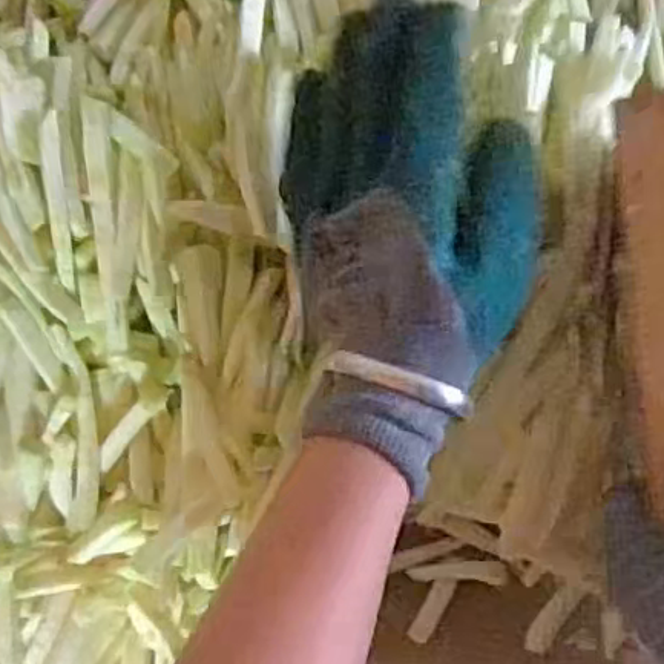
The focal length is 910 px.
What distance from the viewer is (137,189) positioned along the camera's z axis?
1.407ft

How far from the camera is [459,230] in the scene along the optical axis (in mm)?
353

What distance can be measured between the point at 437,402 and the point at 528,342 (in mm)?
94

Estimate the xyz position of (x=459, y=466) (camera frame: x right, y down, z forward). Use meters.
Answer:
(0.060, 0.065, 0.433)

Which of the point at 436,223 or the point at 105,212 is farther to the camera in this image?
the point at 105,212

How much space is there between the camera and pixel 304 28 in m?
0.46

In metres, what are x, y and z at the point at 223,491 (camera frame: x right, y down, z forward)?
(-0.052, 0.076, 0.422)

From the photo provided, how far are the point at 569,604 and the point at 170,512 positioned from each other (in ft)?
0.68

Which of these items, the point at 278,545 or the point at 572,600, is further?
the point at 572,600

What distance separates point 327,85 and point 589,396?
0.18 meters

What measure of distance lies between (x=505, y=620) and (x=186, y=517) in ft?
0.57

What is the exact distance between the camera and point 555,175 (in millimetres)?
424

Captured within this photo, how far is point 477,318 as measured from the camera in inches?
13.71

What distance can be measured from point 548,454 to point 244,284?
0.16m

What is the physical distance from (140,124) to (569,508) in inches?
10.53

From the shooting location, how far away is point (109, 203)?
1.405 ft

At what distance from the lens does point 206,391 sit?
43.3cm

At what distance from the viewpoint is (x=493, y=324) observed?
1.157ft

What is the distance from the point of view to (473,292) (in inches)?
13.66

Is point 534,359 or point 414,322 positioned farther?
point 534,359

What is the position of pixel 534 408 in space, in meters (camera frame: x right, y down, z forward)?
(0.092, 0.036, 0.420)
